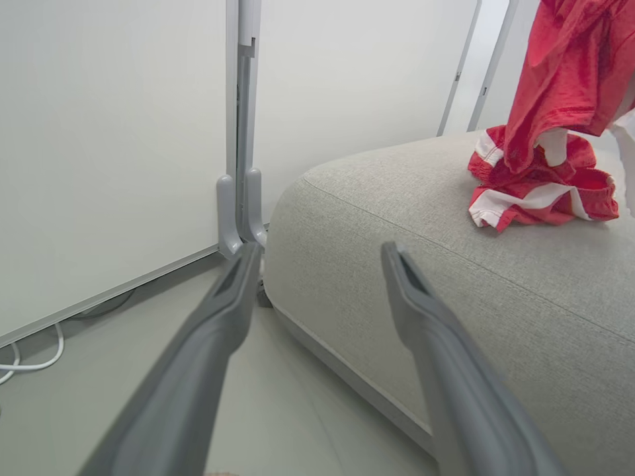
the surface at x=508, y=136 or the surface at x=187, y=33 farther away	the surface at x=187, y=33
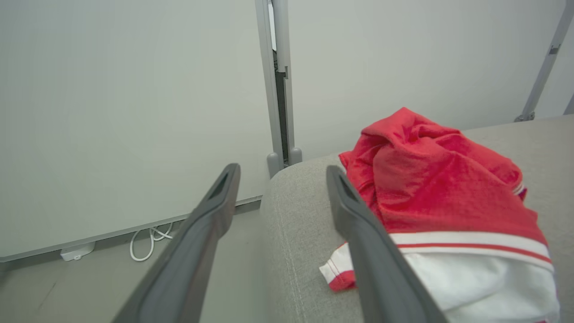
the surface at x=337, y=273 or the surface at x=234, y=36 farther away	the surface at x=234, y=36
